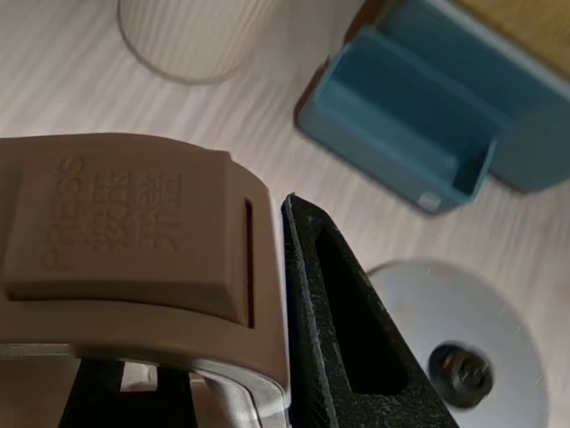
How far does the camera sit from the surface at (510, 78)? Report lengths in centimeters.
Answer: 36.4
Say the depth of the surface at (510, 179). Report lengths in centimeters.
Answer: 43.5
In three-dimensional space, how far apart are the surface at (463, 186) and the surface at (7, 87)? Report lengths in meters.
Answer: 0.294
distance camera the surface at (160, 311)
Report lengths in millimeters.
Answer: 65
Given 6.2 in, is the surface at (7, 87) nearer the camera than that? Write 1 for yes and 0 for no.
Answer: 0
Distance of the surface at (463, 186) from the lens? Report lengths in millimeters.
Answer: 403
